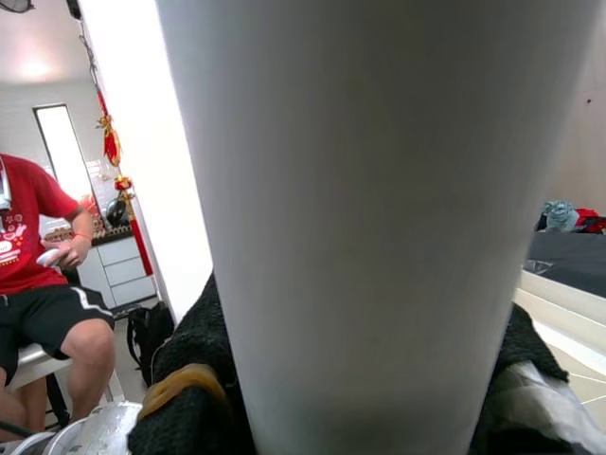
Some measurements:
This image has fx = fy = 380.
lens-to-point (412,176) distance (m): 0.041
point (262,297)–point (456,56) distance (m): 0.038
point (30,262) distance from lens (m): 1.040
point (456,56) distance to camera (m): 0.037
point (370,35) z distance from camera (m): 0.038
depth reading for point (55,321) (m): 0.973
